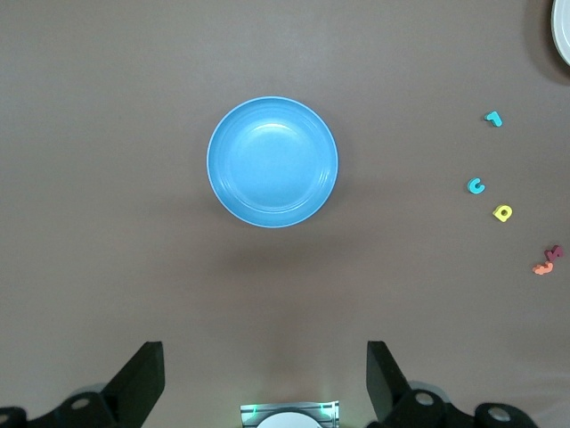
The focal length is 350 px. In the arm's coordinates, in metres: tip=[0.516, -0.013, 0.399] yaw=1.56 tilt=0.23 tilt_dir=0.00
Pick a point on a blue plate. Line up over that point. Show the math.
Blue plate: pixel (272, 161)
Spot straight below the gripper: (280, 179)
Gap right in the picture ≈ -0.011 m
Gap up in the picture ≈ 0.027 m
Picture right, in the arm's axes = (cos(yaw), sin(yaw)) = (cos(1.56), sin(1.56)) = (0.011, 1.000)
Picture up, in the arm's axes = (-sin(yaw), cos(yaw)) = (-1.000, 0.011)
Move = gap right × picture right + gap up × picture up = -0.011 × (0.011, 1.000) + 0.027 × (-1.000, 0.011) = (-0.027, -0.011) m
Target = tip + move = (0.516, -0.013) + (-0.027, -0.011) = (0.489, -0.024) m
Length of the move = √((-0.027)² + (-0.011)²) = 0.029 m
Lined up before the move (within 0.02 m)? 0.029 ≥ 0.02, so no
